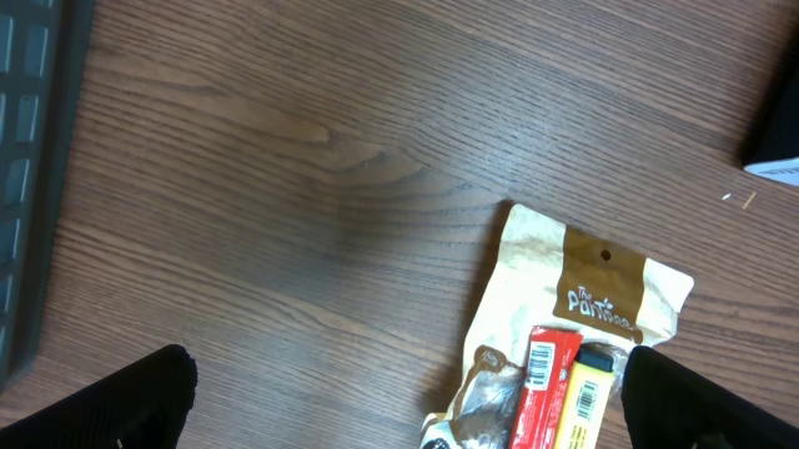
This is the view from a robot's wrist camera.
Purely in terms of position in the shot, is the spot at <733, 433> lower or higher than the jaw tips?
Lower
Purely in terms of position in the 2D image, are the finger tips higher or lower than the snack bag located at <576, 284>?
Lower
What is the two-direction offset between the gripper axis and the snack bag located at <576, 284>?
Right by 4.5 inches, down by 3.1 inches
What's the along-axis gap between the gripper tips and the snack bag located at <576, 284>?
Approx. 5.9 inches
